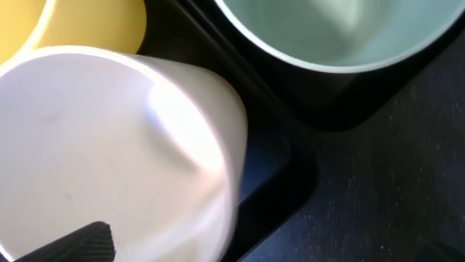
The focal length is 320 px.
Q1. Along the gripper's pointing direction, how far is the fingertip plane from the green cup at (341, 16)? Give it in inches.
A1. 4.1

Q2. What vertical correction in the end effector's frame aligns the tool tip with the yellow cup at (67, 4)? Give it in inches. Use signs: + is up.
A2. 2.7

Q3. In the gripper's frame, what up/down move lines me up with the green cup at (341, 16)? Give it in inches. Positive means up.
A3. 2.1

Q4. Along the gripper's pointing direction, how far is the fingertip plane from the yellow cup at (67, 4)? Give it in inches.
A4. 0.7

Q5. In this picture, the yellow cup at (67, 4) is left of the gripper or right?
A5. left

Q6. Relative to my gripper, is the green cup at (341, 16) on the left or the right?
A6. right

